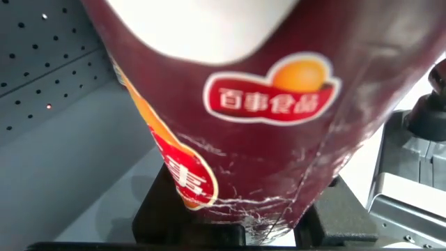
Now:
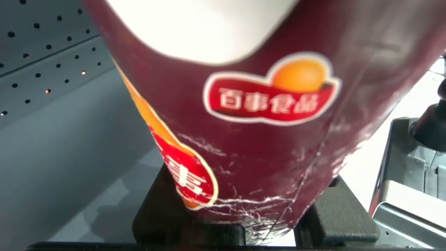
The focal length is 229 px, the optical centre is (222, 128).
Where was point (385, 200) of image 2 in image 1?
[381, 192]
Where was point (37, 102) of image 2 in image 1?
[40, 116]
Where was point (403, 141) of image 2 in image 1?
[397, 133]
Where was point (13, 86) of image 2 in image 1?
[16, 103]
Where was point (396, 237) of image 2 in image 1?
[394, 228]
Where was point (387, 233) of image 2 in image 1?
[384, 224]
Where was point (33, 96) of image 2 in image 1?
[35, 111]
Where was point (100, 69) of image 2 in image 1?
[96, 82]
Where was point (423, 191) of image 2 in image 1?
[418, 181]
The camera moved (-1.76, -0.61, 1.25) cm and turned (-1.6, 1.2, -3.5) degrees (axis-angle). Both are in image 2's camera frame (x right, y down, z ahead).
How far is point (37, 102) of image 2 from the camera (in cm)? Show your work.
Match in image 1: (40, 116)
Lens distortion: small
Corrected for the turn = (40, 116) rotated by (1.6, -1.2, 3.5) degrees = (33, 98)
Disparity in x = 33 - 37 = -4 px, too small to triangulate
Depth by eye ~ 28.0 cm
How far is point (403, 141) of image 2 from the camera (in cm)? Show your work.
Match in image 1: (397, 133)
Lens distortion: small
Corrected for the turn = (397, 133) rotated by (1.6, -1.2, 3.5) degrees = (389, 137)
Disparity in x = 389 - 403 = -14 px
Pixels from centre = 389 - 222 = 167 px
Depth = (focal length * move right - pixels from centre * move ahead) / disparity = (229 * (-1.76) - 167 * 1.25) / (-14) = (-403.04 - 208.75) / (-14) = -611.79 / (-14) = 43.7 cm
